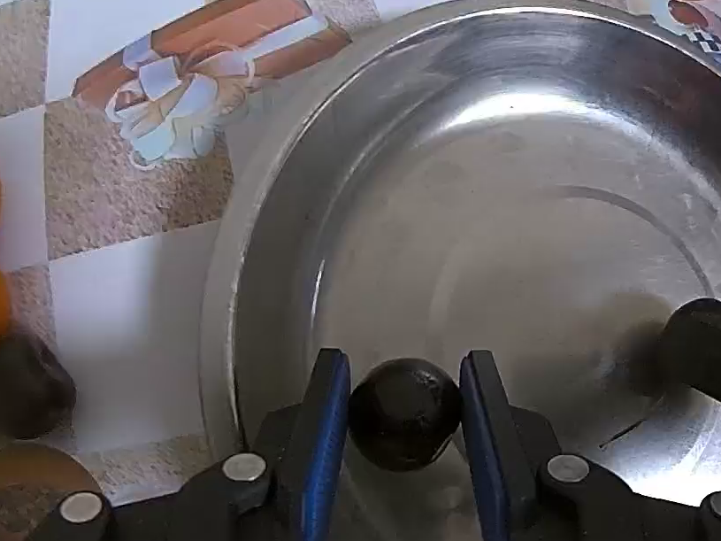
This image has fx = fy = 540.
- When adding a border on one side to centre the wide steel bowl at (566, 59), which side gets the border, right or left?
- right
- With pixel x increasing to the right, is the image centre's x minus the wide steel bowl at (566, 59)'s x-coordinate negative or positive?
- negative
